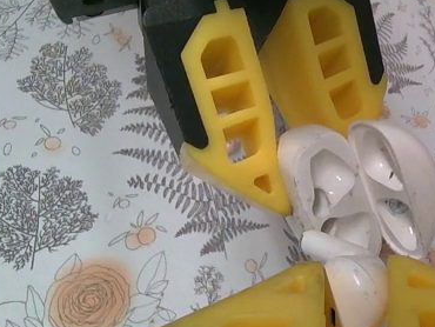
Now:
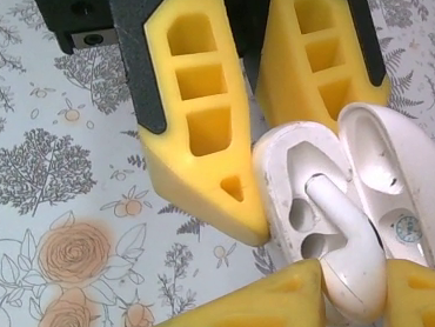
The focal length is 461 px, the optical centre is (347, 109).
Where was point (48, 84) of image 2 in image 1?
[16, 111]
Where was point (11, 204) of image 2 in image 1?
[2, 260]
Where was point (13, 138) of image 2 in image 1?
out of view
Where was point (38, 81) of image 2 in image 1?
[3, 110]
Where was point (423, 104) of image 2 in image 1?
[424, 67]
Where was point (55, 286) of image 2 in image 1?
out of view
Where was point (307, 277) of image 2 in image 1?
on the gripper
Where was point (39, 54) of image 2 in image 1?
out of view
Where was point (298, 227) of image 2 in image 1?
moved
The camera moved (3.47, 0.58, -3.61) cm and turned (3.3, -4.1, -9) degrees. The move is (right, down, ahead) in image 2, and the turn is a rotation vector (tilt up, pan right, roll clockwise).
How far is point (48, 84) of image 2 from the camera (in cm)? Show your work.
Same point in image 1: (16, 111)
Lens distortion: too large to triangulate
Depth ~ 33.0 cm
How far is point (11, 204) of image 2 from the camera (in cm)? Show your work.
Same point in image 1: (2, 260)
Lens distortion: too large to triangulate
Depth ~ 28.2 cm
